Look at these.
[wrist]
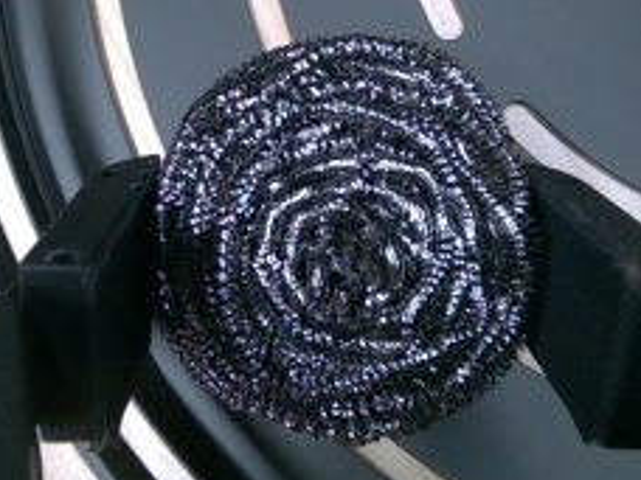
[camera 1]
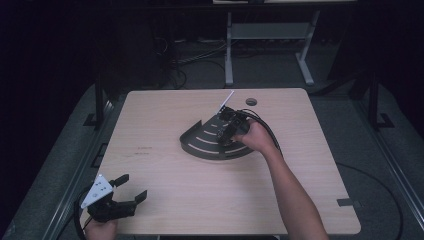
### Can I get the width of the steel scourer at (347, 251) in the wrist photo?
Approximately 0.044 metres

